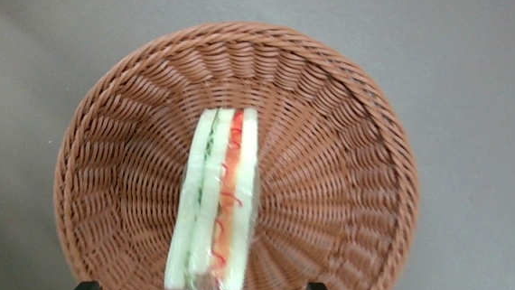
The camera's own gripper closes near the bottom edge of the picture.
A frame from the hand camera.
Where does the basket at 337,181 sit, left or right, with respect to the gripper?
Right.
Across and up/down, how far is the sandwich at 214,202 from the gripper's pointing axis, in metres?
Right 0.001 metres, up 0.020 metres.
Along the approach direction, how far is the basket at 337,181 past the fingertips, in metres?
0.157 metres.
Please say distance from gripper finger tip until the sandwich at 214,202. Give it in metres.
0.084 metres.
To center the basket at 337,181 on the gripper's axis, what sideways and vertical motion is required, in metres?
Right 0.108 metres, up 0.022 metres.
